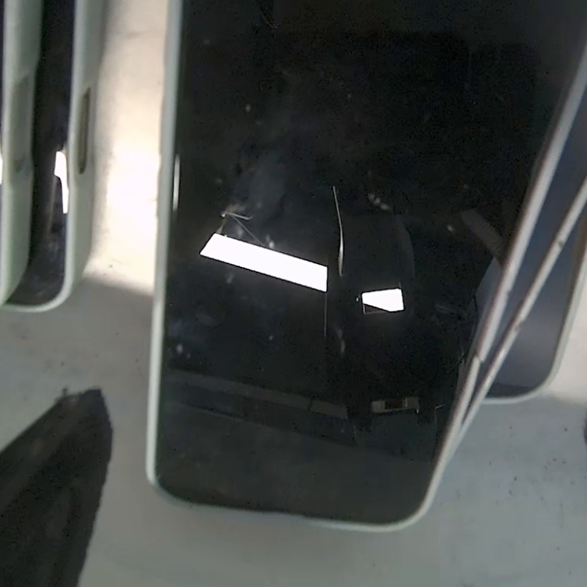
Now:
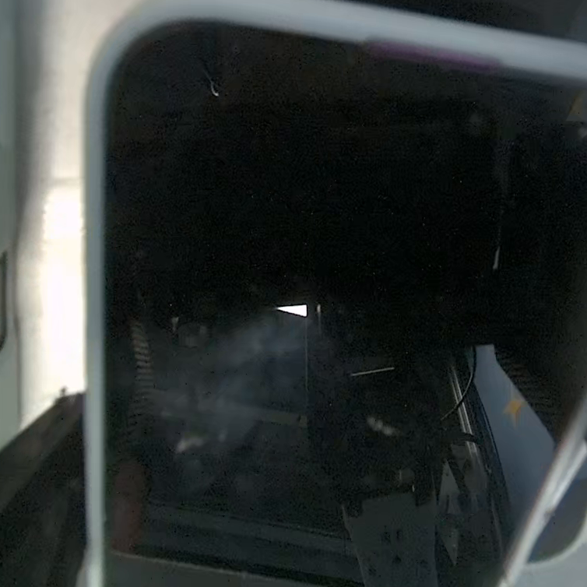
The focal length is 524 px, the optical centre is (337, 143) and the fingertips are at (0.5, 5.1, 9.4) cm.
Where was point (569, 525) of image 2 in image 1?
[538, 371]
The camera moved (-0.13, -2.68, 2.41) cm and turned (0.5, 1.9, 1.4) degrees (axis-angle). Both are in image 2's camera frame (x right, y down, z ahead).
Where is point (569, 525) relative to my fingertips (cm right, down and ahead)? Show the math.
Same point in image 1: (538, 371)
Lens distortion: small
With the camera's turn undone = (538, 371) rotated by (-0.5, -1.9, -1.4) degrees = (525, 369)
Shift in y = 369 − 525 = -156 px
Pixels from centre = 369 − 143 = 226 px
Depth = (focal length × move down − pixels from centre × move ahead) / shift = (524 × (-2.68) − 226 × 2.41) / (-156) = (-1404.32 − 544.66) / (-156) = -1948.98 / (-156) = 12.5 cm
Right of the camera ≈ 5.5 cm
Down from the camera ≈ 8.6 cm
From the fingertips = (right, down, depth) − fingertips = (5.5, 8.6, 12.5) − (0.5, 5.1, 9.4) = (5.0, 3.5, 3.1) cm
Between the fingers? no
